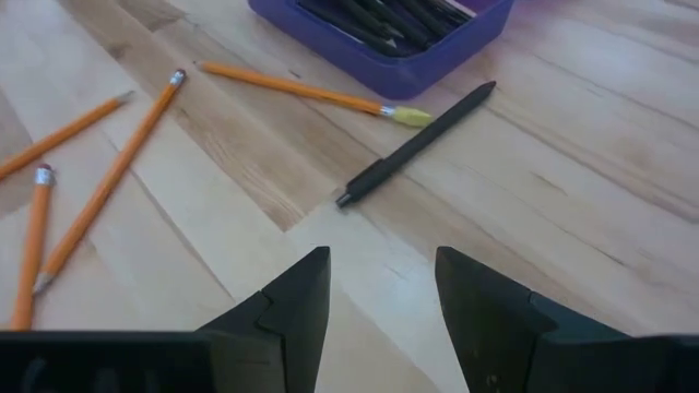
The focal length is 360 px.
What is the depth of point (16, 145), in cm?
26.5
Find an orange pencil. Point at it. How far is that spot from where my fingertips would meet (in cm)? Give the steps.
Where the fingertips would meet: pixel (387, 259), depth: about 10.9 cm
Orange pencil: pixel (61, 252), depth: about 20.8 cm
Ahead = object depth - fingertip depth = 20.8 - 10.9 = 9.9 cm
Right of the fingertips: about -18.3 cm
Down from the fingertips: about 1.3 cm
Total distance = sqrt(ahead^2 + right^2 + down^2) = sqrt(9.9^2 + (-18.3)^2 + 1.3^2) = 20.8 cm
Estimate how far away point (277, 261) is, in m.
0.198
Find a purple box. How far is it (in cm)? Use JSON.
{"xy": [399, 78], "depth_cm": 23.3}
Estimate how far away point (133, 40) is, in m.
0.326
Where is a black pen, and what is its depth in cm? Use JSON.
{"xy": [377, 174], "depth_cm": 21.6}
